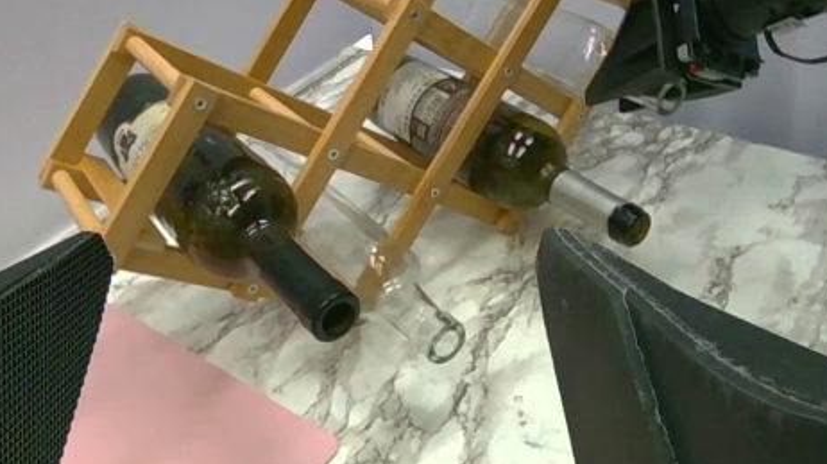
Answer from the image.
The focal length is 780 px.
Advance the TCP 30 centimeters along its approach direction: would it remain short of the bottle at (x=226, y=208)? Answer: no
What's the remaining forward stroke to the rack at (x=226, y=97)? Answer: 23.4 centimeters
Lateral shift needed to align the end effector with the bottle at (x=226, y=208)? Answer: 6.7 centimeters to the left
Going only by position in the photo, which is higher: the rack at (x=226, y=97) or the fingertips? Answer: the rack at (x=226, y=97)
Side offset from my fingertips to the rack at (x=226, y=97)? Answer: 6.8 centimeters to the left
